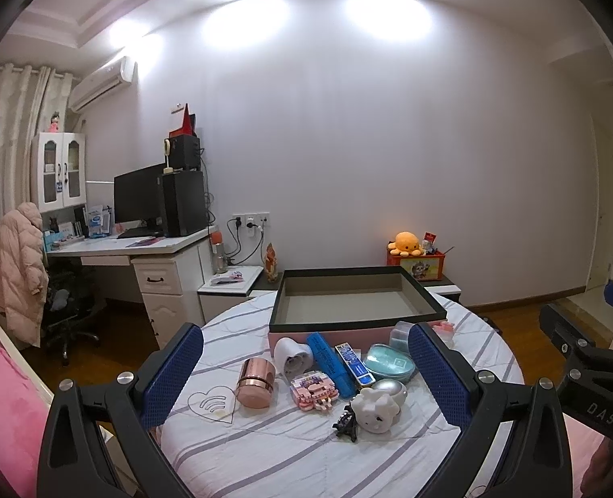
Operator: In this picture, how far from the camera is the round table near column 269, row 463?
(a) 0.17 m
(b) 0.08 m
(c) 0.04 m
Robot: a
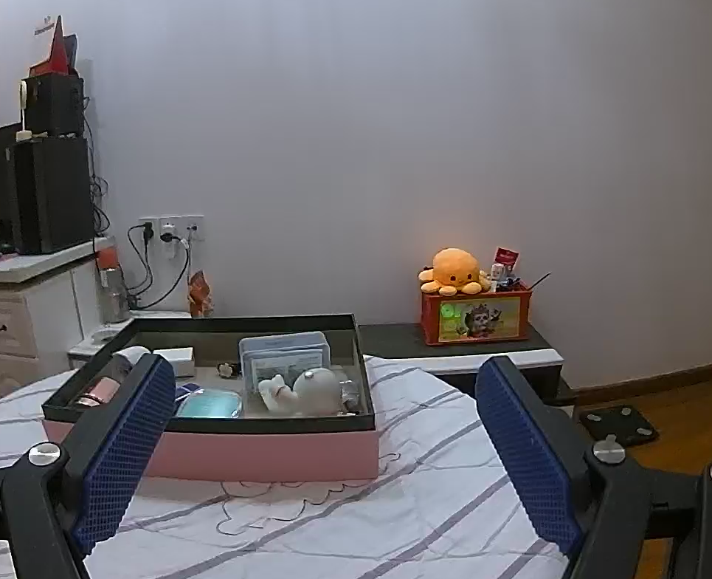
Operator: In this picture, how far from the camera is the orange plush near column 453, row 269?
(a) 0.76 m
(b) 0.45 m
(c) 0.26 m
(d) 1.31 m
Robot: d
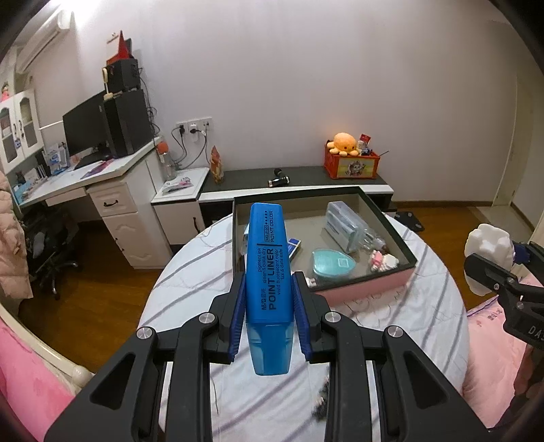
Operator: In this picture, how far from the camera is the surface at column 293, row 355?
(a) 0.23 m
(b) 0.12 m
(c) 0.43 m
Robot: a
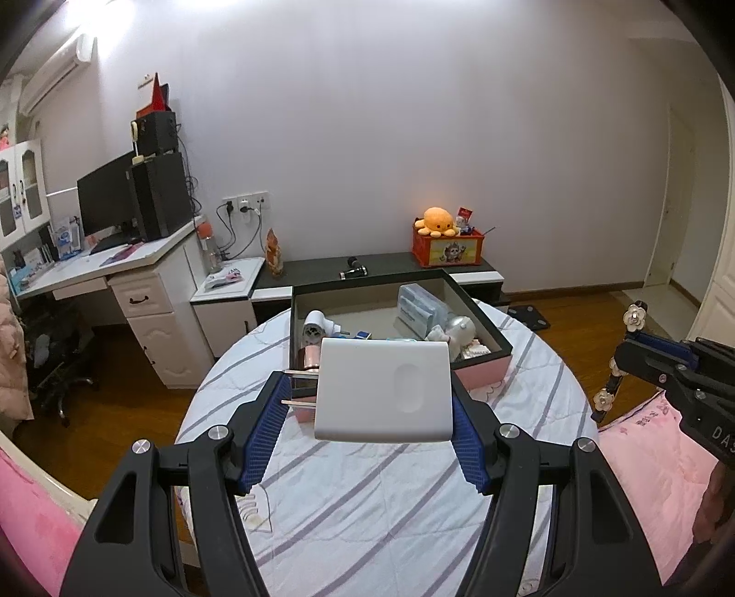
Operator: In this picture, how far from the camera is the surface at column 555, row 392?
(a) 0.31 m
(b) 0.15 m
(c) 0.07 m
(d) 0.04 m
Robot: a
